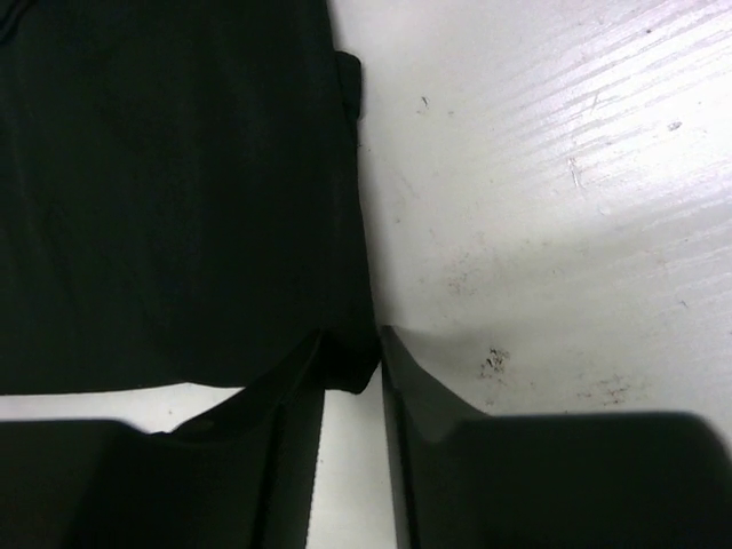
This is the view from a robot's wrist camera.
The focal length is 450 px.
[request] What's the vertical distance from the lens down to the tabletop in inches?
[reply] 5.1 inches
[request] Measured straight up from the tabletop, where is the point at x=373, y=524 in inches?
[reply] 0.0 inches
